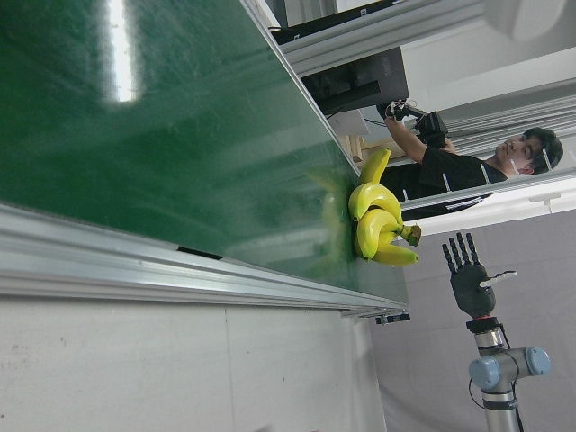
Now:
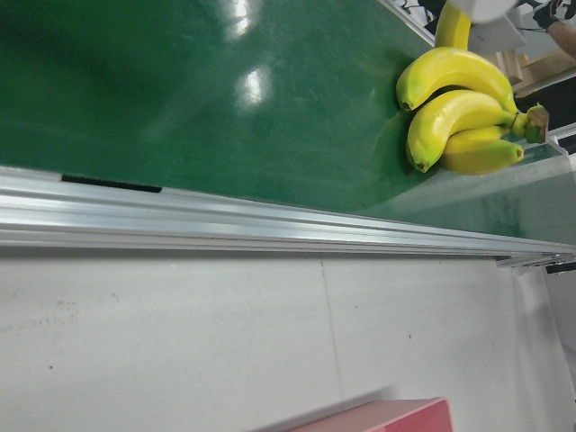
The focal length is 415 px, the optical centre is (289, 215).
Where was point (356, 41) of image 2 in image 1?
[299, 136]
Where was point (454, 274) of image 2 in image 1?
[314, 323]
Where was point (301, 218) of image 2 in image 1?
[279, 281]
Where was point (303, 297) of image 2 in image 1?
[211, 342]
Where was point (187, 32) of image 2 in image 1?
[228, 131]
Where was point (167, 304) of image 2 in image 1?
[106, 349]
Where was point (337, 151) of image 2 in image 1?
[293, 226]
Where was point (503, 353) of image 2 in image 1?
[343, 393]
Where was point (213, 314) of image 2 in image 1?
[142, 359]
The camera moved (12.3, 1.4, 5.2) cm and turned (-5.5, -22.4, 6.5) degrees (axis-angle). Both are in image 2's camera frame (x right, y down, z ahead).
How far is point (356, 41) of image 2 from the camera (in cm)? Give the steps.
In image 1: (299, 136)
Lens distortion: small
Without the rotation = (299, 136) rotated by (5.5, 22.4, -6.5) degrees = (461, 74)
Shift in x = 461 - 356 = 105 px
Pixels from centre = 461 - 289 = 172 px
Depth = (focal length × move right - pixels from centre × move ahead) / shift = (415 × 12.3 - 172 × 5.2) / 105 = (5104.5 - 894.4) / 105 = 4210.1 / 105 = 40.1 cm
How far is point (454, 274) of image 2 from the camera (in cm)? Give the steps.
In image 1: (314, 323)
Lens distortion: small
Without the rotation = (314, 323) rotated by (5.5, 22.4, -6.5) degrees = (499, 277)
Shift in x = 499 - 454 = 45 px
Pixels from centre = 499 - 289 = 210 px
Depth = (focal length × move right - pixels from centre × move ahead) / shift = (415 × 12.3 - 210 × 5.2) / 45 = (5104.5 - 1092) / 45 = 4012.5 / 45 = 89.2 cm
